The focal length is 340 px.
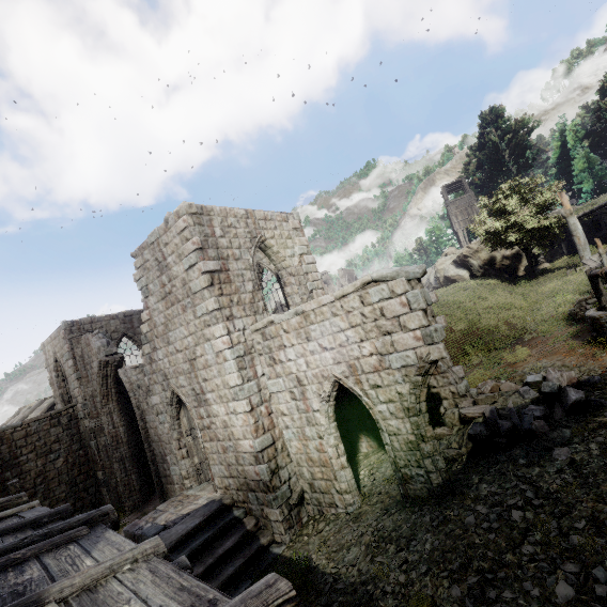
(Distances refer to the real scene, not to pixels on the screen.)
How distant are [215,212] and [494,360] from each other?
1230cm

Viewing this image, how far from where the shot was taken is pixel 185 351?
40.6ft

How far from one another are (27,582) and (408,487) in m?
7.71

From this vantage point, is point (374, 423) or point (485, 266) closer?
point (374, 423)

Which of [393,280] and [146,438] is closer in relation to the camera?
[393,280]

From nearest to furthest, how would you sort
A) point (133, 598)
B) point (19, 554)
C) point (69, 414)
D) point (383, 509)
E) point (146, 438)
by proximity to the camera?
point (133, 598) < point (19, 554) < point (383, 509) < point (146, 438) < point (69, 414)

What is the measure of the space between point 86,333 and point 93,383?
8.94ft

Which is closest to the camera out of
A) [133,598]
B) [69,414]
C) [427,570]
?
[133,598]

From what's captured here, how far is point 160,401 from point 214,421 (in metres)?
3.54

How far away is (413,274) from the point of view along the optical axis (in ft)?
25.9

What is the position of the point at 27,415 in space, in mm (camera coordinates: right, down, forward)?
(-22605, 9109, 28210)

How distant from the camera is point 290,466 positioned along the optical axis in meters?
11.2

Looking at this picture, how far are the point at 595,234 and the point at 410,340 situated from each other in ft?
80.8

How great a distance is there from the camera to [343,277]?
57.6 m

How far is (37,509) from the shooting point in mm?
7603

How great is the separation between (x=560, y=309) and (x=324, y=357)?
39.2 feet

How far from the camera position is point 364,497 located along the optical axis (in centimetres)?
1011

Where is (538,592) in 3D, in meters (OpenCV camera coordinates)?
(3.48, 4.29, 5.22)

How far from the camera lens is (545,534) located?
5981 mm

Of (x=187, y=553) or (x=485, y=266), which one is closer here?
(x=187, y=553)

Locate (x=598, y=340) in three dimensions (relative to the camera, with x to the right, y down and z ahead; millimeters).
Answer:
(8951, 1114, 10427)

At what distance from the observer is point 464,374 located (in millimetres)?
10974

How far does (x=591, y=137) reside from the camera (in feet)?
130
